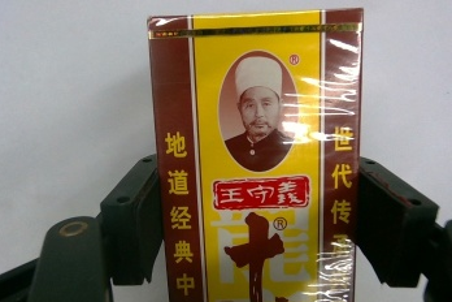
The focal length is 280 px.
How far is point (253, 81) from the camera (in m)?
0.072
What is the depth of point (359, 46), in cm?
7.1
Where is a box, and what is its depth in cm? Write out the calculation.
Location: (256, 72)
Edge pixels: (159, 162), (358, 159)
Span in the image = √((358 − 159)² + (162 − 159)²) = 199 px
Physical span ≈ 5.3 cm
Depth = focal length × physical span ÷ span in the image = 280 × 5.3 ÷ 199 = 7.5 cm
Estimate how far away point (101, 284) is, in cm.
4.7
